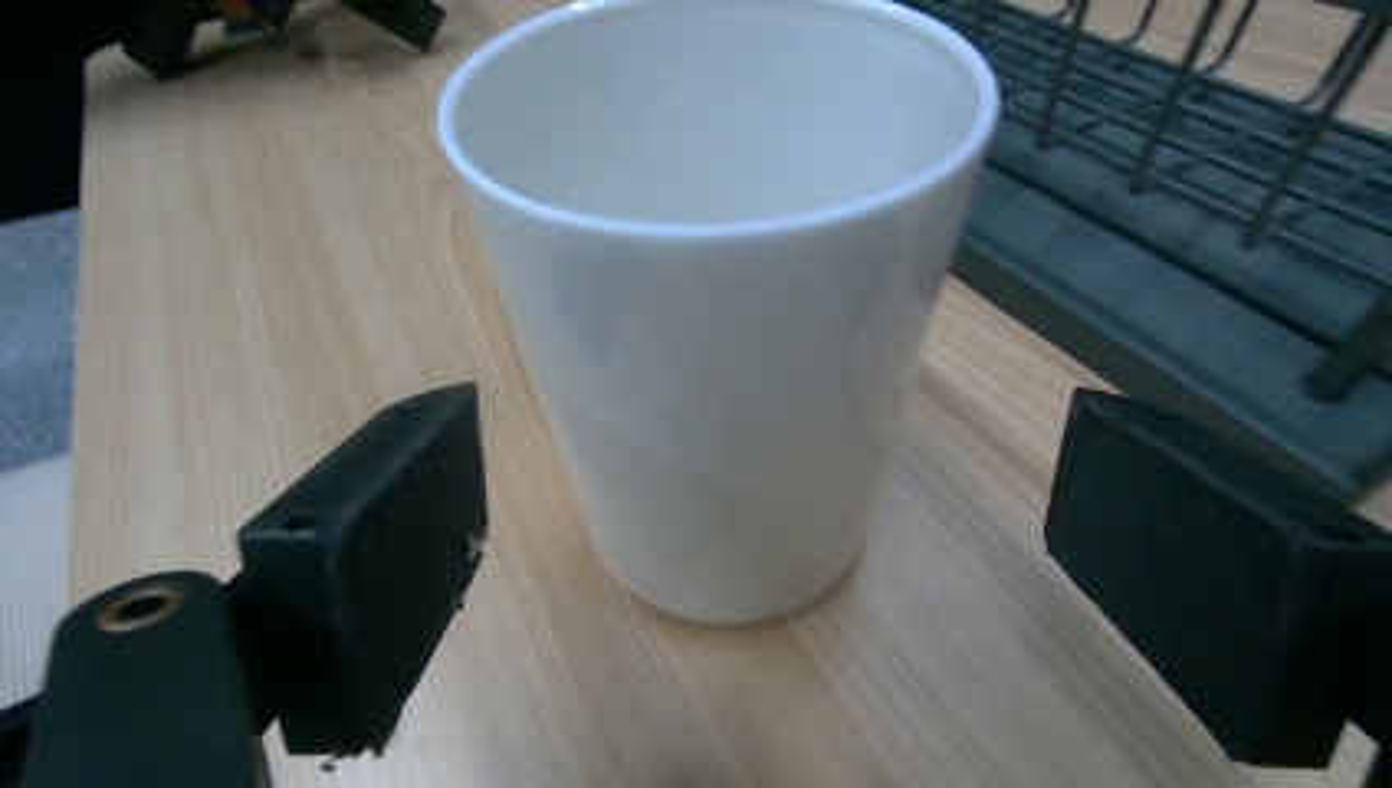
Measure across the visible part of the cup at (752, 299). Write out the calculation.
Physical size: about 6.5 cm
Edges: (471, 211), (916, 351)
Size in the image = sqrt((916 - 471)^2 + (351 - 211)^2) = 467 px
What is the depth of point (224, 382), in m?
0.21
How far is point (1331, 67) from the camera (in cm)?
30.5
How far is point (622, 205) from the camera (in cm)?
14.2
